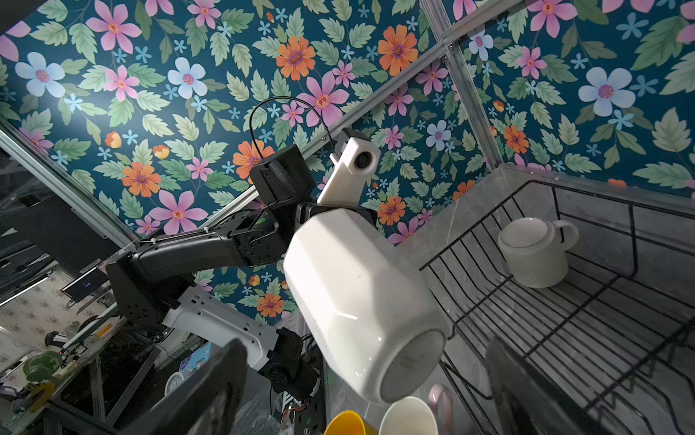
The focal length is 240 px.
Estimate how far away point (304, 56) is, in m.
0.657
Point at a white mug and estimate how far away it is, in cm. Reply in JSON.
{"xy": [534, 252], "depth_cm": 37.5}
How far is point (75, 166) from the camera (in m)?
0.639
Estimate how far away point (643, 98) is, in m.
0.383
